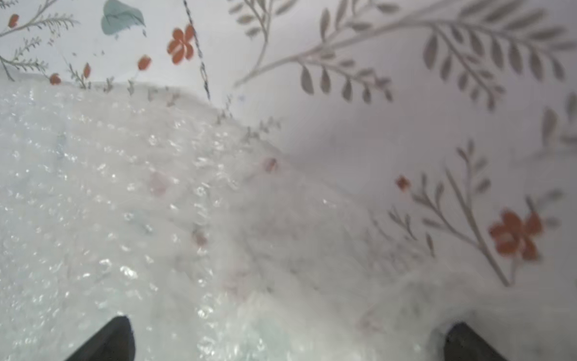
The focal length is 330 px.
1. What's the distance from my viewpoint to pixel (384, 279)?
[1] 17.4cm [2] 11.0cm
2
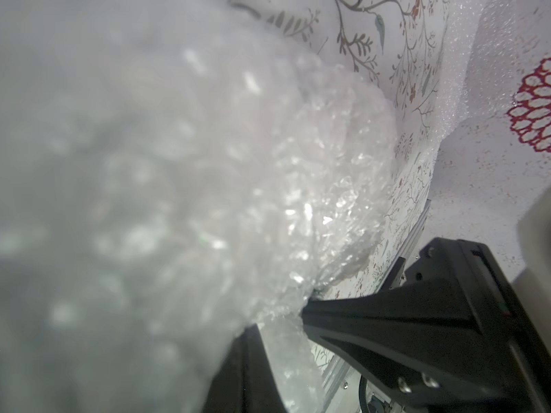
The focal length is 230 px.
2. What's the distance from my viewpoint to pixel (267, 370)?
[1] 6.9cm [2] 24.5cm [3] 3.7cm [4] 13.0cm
1
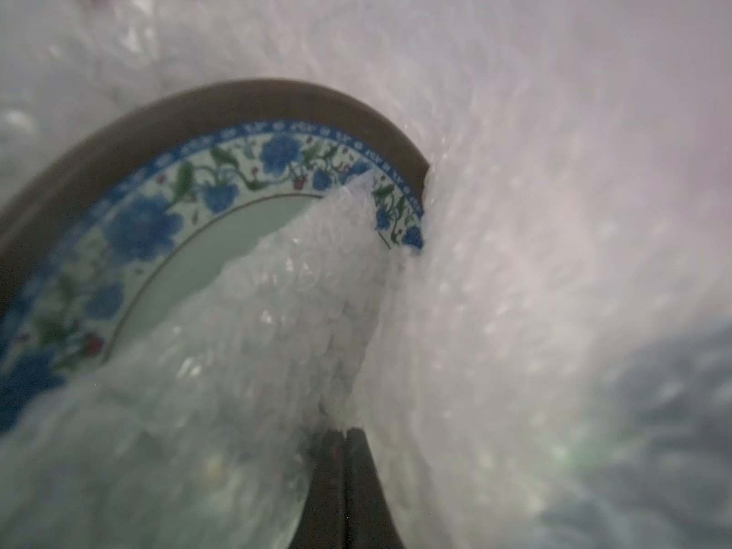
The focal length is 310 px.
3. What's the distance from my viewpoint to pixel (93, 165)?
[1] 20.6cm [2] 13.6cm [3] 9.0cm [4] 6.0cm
4
